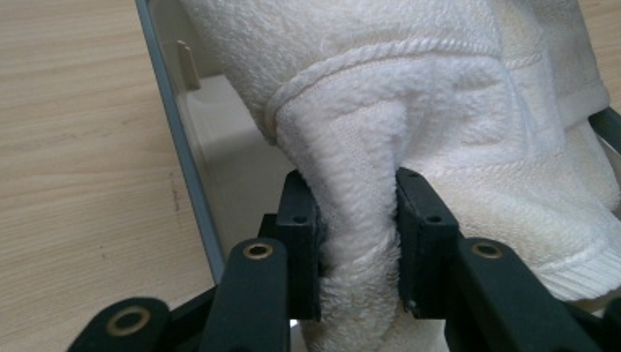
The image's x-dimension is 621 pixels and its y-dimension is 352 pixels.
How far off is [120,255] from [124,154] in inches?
2.83

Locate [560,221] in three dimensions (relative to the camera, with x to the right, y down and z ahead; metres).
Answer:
(0.086, 0.016, 0.118)

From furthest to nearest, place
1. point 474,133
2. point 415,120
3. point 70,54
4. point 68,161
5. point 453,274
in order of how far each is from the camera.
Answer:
1. point 70,54
2. point 68,161
3. point 474,133
4. point 415,120
5. point 453,274

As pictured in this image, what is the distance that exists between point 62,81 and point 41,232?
128mm

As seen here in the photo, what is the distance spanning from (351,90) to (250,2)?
1.24 inches

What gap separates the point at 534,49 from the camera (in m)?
0.159

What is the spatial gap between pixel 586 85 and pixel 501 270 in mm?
165

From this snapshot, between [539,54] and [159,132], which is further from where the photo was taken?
[159,132]

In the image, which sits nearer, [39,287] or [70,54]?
[39,287]

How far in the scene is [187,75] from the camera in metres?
0.257

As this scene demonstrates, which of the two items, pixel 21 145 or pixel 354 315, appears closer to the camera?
pixel 354 315

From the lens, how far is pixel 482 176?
0.403ft

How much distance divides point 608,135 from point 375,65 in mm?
150

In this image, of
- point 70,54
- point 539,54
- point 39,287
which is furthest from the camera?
point 70,54

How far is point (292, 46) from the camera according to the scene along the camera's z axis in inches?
3.34

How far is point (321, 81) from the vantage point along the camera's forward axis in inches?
3.34

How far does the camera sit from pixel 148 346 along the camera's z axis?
0.170 feet

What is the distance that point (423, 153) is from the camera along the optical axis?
0.114 meters

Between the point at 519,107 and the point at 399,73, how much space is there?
61 millimetres

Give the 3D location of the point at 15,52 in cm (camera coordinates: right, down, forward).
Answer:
(-23.4, -9.8, 28.1)

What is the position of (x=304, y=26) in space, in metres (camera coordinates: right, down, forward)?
(-0.002, -0.037, 0.086)

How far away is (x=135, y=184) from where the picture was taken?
0.732 ft

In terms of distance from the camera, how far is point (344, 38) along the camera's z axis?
8.9cm
